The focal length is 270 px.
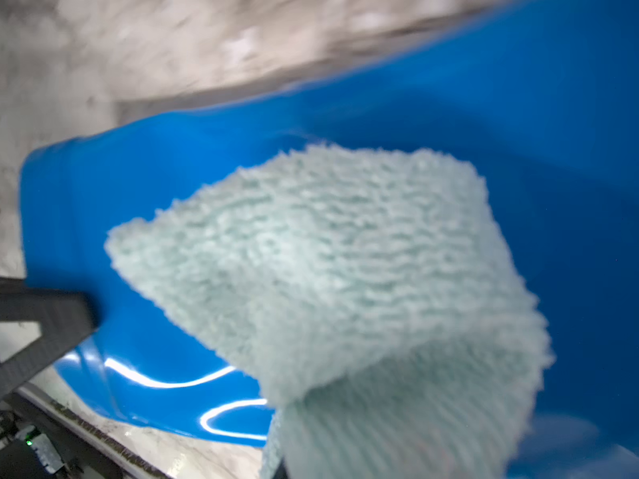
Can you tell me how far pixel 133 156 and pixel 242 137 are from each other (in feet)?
0.135

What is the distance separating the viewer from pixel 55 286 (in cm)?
9.5

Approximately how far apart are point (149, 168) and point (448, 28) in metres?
0.105

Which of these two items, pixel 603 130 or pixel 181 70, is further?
pixel 181 70

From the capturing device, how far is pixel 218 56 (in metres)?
0.109

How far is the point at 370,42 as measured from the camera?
0.087 metres

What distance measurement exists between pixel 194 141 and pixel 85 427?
28.7cm

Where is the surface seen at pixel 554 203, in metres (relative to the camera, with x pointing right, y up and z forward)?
(0.061, 0.009, 0.068)

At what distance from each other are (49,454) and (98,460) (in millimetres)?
54

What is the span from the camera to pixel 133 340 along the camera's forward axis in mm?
104

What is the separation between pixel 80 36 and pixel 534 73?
19.8cm

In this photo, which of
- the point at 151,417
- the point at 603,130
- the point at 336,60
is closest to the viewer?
the point at 603,130

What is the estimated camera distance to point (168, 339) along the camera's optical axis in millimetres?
104

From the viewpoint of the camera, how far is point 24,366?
9.3 centimetres

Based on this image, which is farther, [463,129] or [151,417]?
[151,417]

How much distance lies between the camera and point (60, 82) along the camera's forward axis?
15.2 centimetres

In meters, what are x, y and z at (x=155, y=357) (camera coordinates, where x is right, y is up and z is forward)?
(-0.064, -0.043, 0.107)

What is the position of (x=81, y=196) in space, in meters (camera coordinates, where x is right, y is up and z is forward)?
(-0.084, 0.014, 0.097)

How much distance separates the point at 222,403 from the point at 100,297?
0.060m

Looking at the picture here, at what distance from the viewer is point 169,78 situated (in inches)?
4.78

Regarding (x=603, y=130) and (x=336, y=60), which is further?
(x=336, y=60)

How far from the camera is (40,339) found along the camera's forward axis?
0.095 m

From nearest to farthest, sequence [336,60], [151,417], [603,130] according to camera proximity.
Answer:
[603,130] → [336,60] → [151,417]
